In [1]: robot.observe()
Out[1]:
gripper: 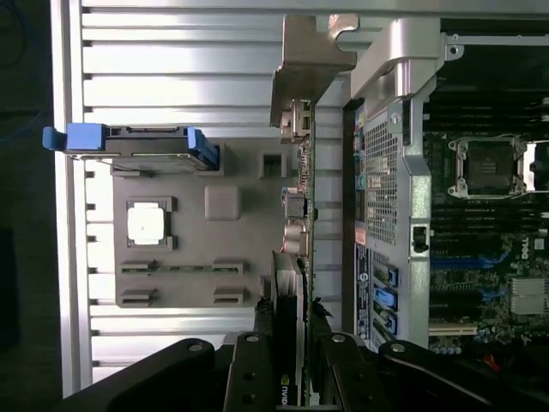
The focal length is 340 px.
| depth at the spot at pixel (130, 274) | 395 mm |
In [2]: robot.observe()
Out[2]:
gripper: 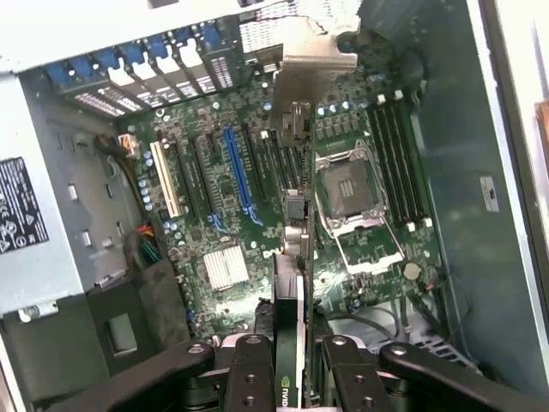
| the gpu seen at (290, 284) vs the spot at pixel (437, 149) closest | The gpu seen at (290, 284) |
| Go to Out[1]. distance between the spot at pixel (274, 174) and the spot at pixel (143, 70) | 210 mm |
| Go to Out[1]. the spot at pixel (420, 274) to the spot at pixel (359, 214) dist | 139 mm |
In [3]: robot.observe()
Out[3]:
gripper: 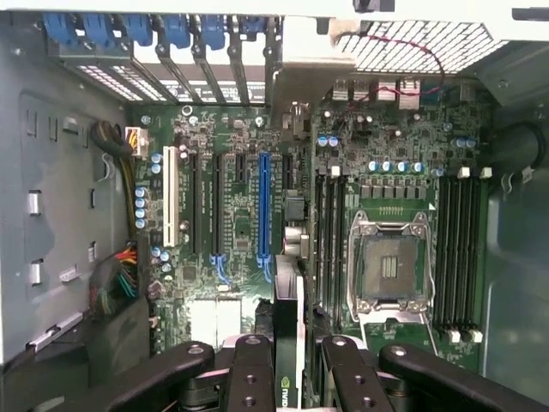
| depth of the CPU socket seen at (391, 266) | 312 mm |
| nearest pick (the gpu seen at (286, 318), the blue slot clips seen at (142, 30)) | The gpu |
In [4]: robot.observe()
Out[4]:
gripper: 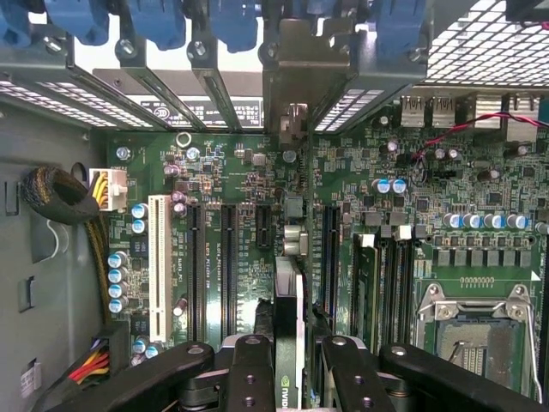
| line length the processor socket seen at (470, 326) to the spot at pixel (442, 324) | 19 mm |
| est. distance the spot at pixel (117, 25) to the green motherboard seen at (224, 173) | 119 mm |
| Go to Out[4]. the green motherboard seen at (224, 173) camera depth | 206 mm |
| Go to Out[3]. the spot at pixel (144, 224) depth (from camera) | 297 mm |
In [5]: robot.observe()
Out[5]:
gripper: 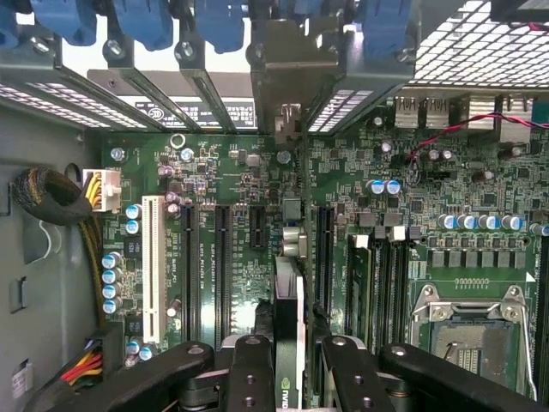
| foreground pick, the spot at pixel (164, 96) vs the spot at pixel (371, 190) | The spot at pixel (164, 96) |
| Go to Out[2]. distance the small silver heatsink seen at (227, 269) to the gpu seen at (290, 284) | 266 mm |
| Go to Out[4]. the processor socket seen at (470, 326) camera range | 213 mm |
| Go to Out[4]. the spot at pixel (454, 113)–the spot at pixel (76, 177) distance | 218 mm |
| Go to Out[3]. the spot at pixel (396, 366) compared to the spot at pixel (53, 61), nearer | The spot at pixel (396, 366) |
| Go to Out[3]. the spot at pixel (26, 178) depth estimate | 176 mm |
